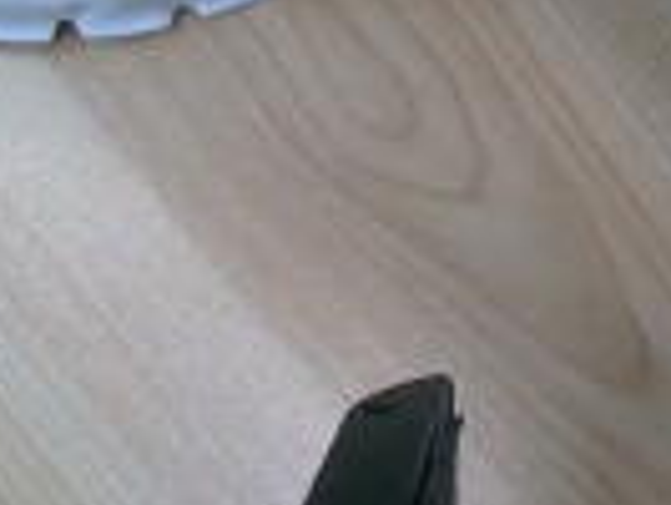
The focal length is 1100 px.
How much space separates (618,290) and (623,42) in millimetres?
36

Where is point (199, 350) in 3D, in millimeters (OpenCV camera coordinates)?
(-20, 15, 171)

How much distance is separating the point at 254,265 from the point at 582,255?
4.9cm

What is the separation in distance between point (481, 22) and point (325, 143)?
1.15 inches

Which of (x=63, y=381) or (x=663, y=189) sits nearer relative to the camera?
(x=663, y=189)

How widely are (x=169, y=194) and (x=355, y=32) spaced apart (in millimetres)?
37

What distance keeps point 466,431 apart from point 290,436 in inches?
1.04

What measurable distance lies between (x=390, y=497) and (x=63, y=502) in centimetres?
10.4

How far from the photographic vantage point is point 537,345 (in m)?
0.157

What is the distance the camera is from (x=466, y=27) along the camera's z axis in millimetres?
166

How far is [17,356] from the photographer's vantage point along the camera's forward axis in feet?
0.584

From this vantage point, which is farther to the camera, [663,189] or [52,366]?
[52,366]

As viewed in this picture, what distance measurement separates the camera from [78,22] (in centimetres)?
17.7

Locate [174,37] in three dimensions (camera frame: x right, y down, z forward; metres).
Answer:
(-0.023, -0.032, 0.178)

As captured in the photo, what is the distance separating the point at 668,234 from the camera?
0.505 feet

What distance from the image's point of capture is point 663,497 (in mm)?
149

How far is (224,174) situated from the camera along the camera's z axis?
0.173 m

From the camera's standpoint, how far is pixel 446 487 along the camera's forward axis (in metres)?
0.095

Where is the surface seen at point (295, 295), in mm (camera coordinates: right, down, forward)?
(-5, 7, 168)

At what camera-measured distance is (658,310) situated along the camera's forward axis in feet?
0.502
